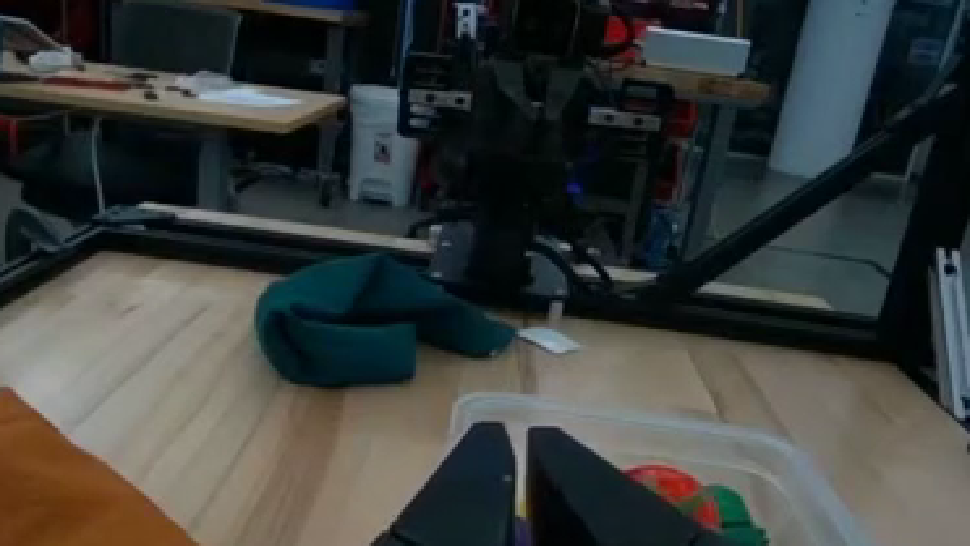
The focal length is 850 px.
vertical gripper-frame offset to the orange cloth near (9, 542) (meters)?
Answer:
0.139 down
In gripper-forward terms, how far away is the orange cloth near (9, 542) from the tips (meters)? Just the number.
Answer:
0.188
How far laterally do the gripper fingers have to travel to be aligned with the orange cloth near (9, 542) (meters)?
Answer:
0.183 to the left
